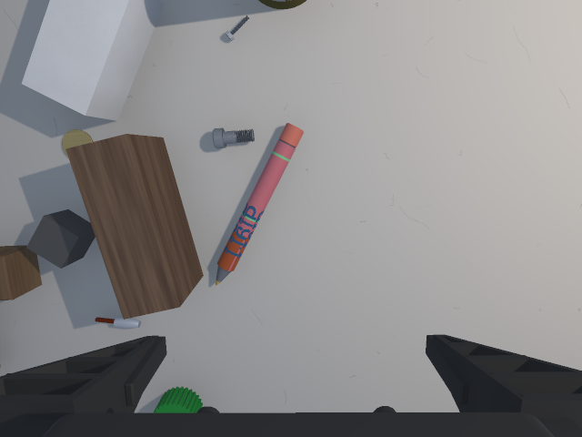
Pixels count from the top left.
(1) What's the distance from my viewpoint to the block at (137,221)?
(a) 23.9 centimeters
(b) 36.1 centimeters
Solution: a
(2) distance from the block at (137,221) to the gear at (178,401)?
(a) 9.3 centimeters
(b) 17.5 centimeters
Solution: b
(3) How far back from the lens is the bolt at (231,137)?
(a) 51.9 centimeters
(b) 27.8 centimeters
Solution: b
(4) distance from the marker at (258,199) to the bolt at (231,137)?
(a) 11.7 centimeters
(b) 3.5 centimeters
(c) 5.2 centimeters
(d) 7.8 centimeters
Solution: c
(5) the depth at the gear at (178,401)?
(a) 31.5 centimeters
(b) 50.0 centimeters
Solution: a
